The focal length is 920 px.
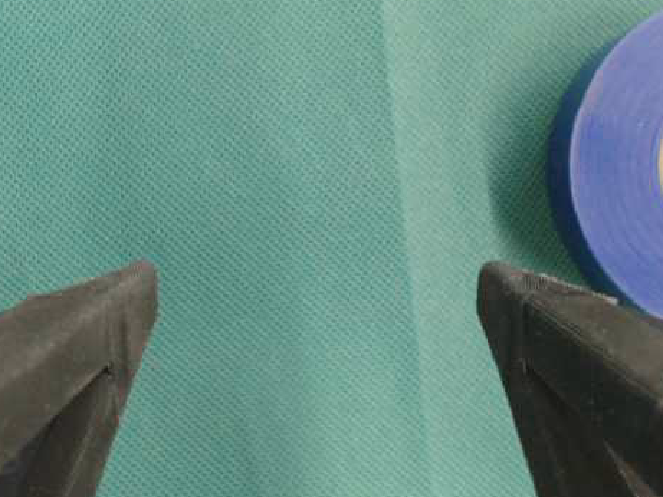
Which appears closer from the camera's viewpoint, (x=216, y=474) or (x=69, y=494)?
(x=69, y=494)

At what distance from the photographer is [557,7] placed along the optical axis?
0.212 metres

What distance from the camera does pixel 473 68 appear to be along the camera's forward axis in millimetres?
212

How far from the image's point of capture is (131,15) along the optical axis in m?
0.206

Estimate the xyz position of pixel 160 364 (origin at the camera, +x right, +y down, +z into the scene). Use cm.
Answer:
(-3.9, 2.6, 20.7)

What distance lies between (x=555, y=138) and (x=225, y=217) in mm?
76

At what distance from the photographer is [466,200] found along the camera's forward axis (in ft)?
0.694

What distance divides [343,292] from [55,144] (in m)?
0.073

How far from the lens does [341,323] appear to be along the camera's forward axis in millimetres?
210

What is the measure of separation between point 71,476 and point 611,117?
5.29 inches

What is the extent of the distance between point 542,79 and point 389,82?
0.117 ft

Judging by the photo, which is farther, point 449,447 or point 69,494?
point 449,447

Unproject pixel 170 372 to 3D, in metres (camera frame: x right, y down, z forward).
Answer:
(-0.037, 0.028, 0.207)

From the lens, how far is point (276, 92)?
20.8cm

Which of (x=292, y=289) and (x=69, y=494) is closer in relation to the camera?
(x=69, y=494)

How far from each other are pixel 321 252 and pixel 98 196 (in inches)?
2.05

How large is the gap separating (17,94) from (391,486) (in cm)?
12.3

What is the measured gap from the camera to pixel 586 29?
0.699ft

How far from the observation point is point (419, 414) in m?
0.211

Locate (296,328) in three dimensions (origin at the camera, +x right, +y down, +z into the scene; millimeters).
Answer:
(-8, 18, 209)

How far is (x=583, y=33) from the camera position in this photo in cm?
21.3
